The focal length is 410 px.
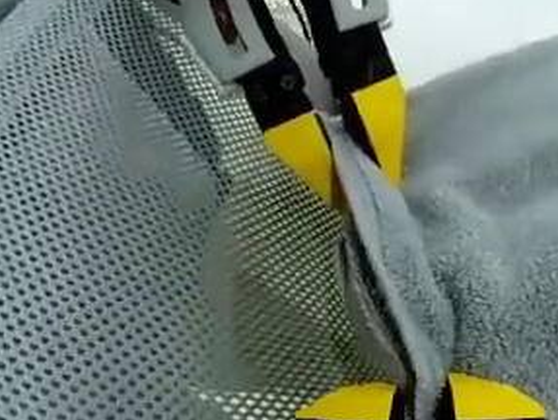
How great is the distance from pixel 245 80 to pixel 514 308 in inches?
4.80

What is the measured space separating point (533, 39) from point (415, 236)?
0.14 m

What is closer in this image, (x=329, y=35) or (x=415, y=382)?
(x=415, y=382)

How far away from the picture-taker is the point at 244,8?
0.462 ft

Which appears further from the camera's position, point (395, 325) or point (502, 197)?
point (502, 197)

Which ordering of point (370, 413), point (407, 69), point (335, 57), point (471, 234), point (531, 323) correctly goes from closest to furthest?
point (370, 413)
point (531, 323)
point (471, 234)
point (335, 57)
point (407, 69)

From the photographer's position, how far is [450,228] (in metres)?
0.14

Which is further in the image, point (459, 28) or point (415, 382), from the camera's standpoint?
point (459, 28)

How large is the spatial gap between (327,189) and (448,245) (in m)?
0.05

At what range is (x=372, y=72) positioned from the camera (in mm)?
150

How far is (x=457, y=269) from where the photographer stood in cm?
12.5

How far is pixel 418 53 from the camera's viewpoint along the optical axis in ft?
0.71

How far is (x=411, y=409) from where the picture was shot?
0.315 feet

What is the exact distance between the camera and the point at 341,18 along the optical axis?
0.14m

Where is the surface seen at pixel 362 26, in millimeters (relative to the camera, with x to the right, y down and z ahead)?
(29, -71, 146)

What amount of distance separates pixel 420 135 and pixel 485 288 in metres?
0.08

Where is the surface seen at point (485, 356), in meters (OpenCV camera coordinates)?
(0.059, 0.046, 0.108)

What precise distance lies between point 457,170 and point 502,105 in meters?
0.04

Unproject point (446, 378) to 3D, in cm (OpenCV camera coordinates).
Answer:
(4.4, 4.8, 10.2)

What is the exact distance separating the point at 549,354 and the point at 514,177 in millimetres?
71

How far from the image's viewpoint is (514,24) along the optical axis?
194mm

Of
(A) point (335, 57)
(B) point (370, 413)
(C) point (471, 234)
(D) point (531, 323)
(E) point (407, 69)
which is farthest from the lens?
(E) point (407, 69)

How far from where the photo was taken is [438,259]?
130mm
